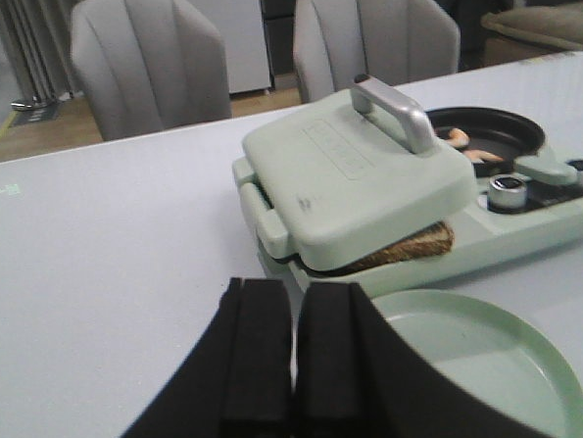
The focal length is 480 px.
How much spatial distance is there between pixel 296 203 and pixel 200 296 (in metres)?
0.14

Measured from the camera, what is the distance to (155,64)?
1.66 metres

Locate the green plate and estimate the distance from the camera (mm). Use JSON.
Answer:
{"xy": [475, 361], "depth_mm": 378}

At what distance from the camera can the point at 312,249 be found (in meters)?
0.38

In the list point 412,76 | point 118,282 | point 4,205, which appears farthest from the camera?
point 412,76

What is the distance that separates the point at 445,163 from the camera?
400 mm

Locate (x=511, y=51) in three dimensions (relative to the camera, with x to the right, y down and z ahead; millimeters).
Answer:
(805, -612, 1734)

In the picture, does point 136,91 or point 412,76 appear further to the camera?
point 136,91

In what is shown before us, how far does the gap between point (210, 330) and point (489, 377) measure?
332mm

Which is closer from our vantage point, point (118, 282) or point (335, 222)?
point (335, 222)

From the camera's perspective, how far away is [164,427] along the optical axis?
0.222ft

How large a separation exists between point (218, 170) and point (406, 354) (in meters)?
0.66

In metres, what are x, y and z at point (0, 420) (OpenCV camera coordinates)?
(-0.223, 0.155, 0.381)

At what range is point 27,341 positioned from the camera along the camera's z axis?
454mm

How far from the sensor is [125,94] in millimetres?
1622

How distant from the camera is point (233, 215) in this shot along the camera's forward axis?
0.61 meters

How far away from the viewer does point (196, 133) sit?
33.98 inches

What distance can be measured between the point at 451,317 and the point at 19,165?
74.0cm
